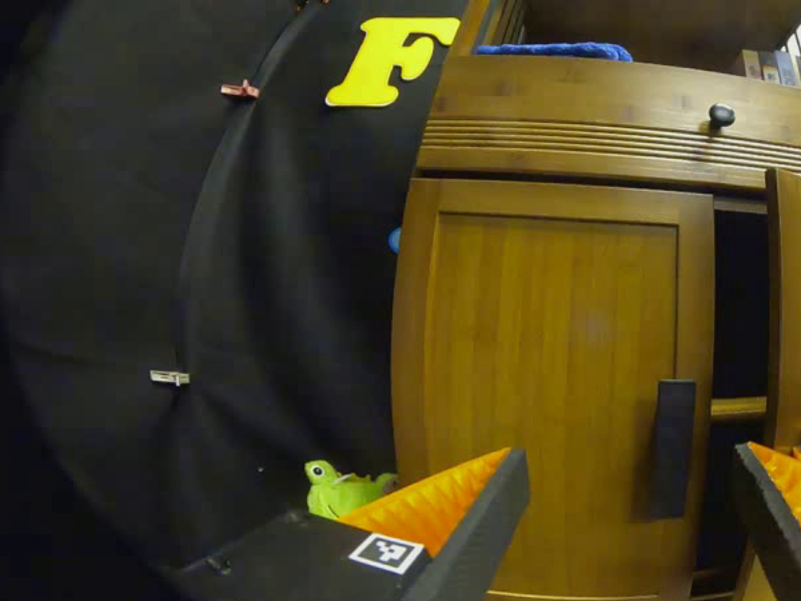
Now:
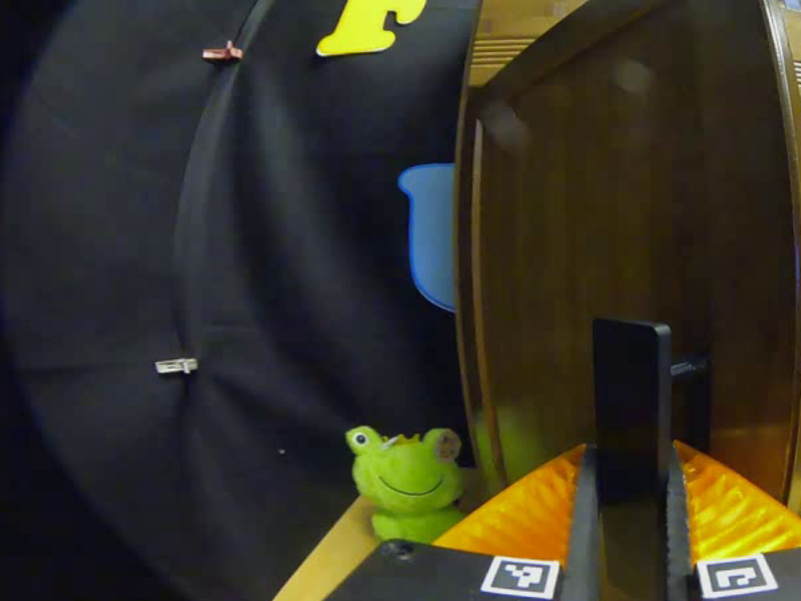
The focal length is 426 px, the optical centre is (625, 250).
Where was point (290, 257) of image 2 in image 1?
[282, 294]
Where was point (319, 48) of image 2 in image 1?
[328, 97]
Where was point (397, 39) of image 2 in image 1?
[399, 95]
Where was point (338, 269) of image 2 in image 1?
[325, 312]
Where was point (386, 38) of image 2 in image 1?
[389, 93]
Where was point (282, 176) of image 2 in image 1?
[282, 218]
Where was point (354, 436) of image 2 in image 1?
[312, 467]
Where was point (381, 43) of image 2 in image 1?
[384, 98]
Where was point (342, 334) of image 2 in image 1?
[323, 373]
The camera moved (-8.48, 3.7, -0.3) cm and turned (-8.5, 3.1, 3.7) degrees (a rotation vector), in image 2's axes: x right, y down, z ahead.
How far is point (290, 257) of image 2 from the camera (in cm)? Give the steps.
In image 1: (282, 294)
Lens distortion: too large to triangulate
Depth by eye ≈ 63.5 cm
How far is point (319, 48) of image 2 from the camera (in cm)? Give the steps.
In image 1: (328, 97)
Lens distortion: too large to triangulate
Depth by eye ≈ 64.5 cm
